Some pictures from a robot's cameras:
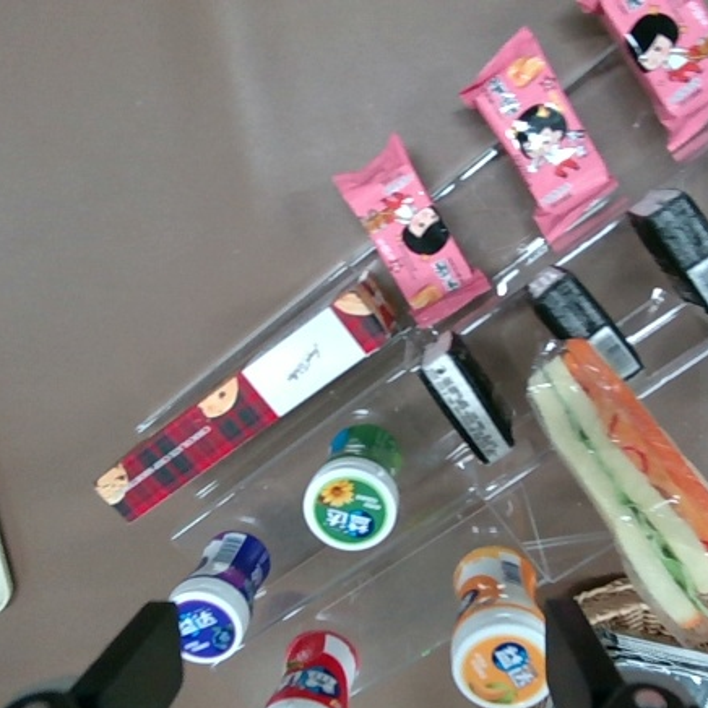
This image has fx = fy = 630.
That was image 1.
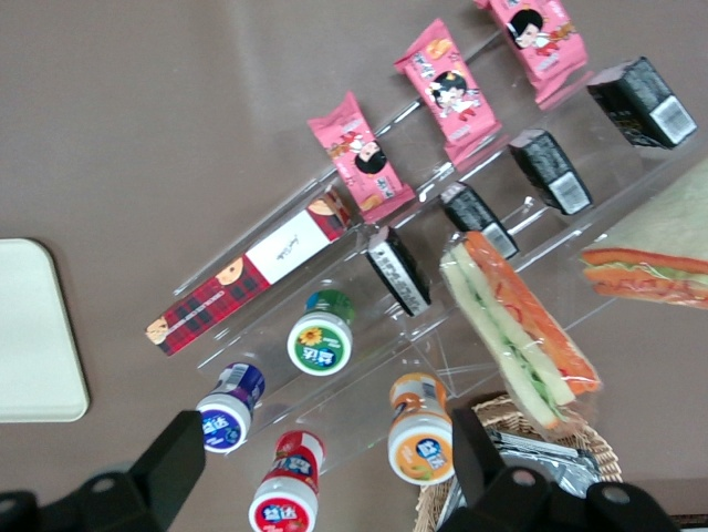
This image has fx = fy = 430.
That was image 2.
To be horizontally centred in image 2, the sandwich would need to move left.
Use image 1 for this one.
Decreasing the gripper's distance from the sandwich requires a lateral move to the right.
